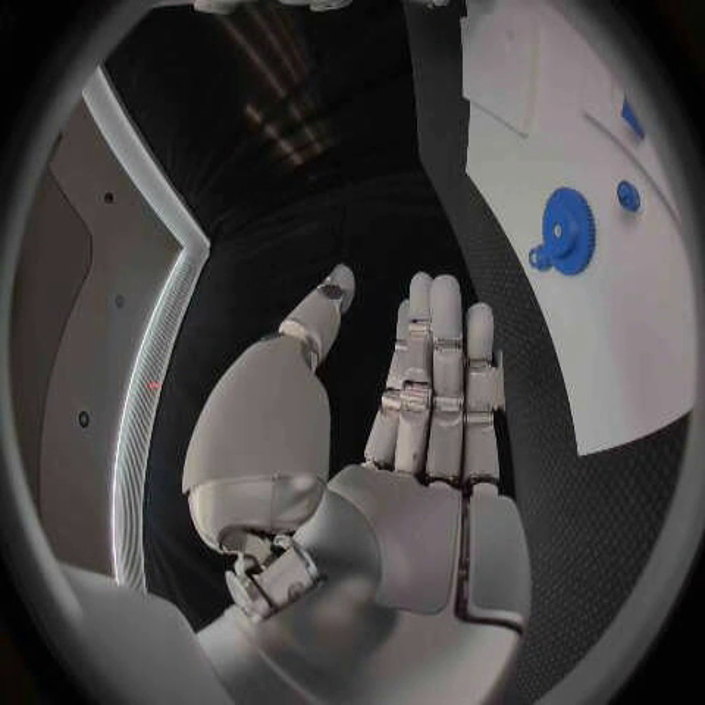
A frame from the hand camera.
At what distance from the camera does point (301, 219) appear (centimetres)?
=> 115.5cm
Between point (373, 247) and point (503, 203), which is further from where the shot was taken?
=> Point (373, 247)
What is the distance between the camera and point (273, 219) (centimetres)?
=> 125.1cm
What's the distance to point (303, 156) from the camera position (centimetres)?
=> 99.4cm
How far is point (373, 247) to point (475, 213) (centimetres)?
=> 68.6cm
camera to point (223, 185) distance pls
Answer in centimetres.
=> 107.7cm
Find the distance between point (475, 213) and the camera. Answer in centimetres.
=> 29.5cm
